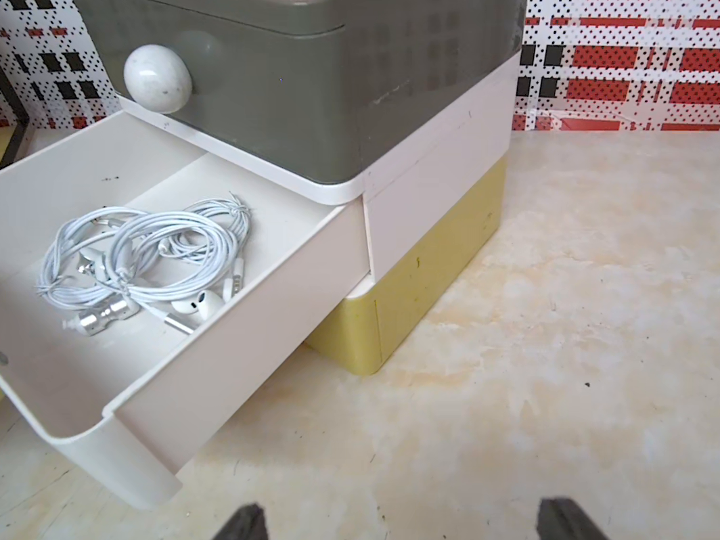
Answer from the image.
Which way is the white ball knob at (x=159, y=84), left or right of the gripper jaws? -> left
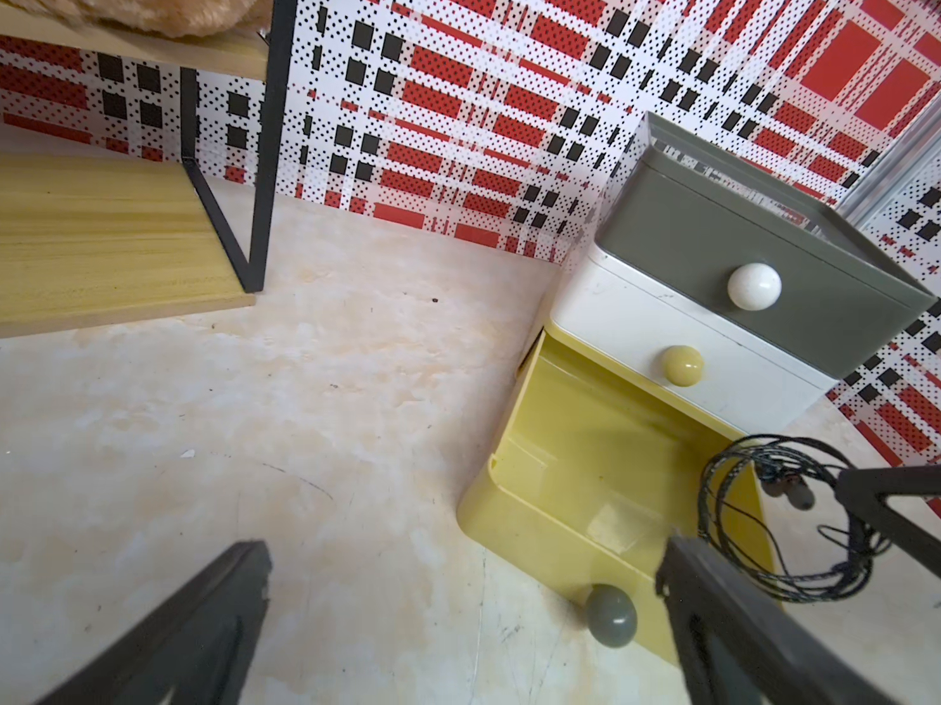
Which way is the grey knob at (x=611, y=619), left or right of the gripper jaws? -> right
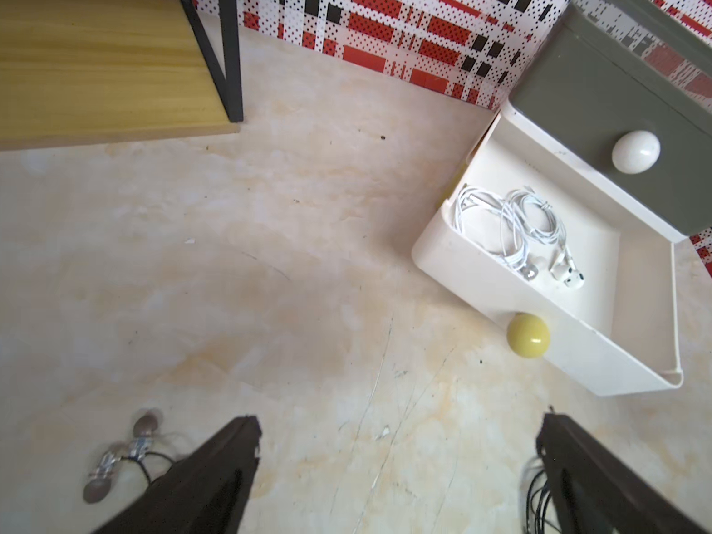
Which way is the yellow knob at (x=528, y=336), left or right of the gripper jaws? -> right
